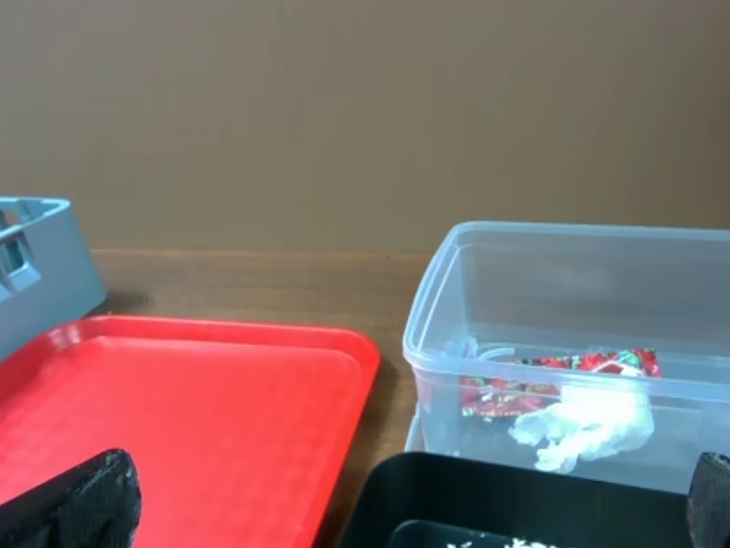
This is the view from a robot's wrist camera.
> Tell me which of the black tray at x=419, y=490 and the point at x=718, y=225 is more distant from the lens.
point at x=718, y=225
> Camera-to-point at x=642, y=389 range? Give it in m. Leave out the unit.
0.238
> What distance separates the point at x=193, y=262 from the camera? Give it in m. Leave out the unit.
0.657
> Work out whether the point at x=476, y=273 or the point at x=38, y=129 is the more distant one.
point at x=38, y=129
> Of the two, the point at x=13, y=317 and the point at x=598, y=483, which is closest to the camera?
point at x=598, y=483
